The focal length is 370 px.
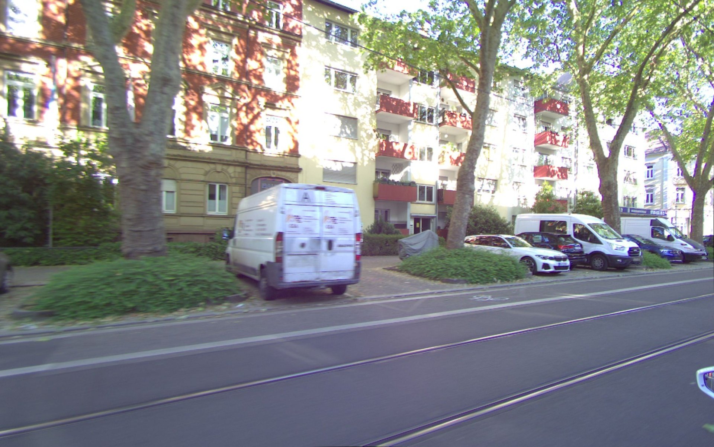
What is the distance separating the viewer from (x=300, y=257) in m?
7.64

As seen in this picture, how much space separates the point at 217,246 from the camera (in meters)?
15.9

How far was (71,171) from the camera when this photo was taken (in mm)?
12170

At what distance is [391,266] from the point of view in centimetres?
1381

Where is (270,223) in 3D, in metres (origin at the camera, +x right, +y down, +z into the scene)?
(-1.84, -0.06, 7.50)

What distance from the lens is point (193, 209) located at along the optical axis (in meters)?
18.5

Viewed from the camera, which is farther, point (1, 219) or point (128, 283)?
point (1, 219)

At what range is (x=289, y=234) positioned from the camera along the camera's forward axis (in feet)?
25.0

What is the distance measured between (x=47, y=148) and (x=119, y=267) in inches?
515

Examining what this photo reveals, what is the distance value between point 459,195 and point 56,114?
17446 millimetres

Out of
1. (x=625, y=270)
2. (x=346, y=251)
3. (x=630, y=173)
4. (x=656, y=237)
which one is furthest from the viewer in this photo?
(x=630, y=173)

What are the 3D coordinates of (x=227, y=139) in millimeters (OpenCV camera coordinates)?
(-7046, -4420, 19461)

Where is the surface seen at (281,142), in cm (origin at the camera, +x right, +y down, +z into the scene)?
(-451, -464, 2112)

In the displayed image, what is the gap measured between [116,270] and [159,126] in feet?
9.69

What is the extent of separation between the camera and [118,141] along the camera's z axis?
7354 mm

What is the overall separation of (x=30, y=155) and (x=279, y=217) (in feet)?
38.1

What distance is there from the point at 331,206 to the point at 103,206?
11064 millimetres

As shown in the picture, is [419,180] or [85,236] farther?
[419,180]

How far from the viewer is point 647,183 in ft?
174

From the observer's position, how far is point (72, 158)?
13.3 m

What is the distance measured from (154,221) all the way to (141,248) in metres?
0.63

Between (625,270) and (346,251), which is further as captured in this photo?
(625,270)

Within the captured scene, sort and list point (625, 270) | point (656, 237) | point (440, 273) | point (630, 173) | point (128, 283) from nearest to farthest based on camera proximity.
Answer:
point (128, 283) → point (440, 273) → point (625, 270) → point (656, 237) → point (630, 173)
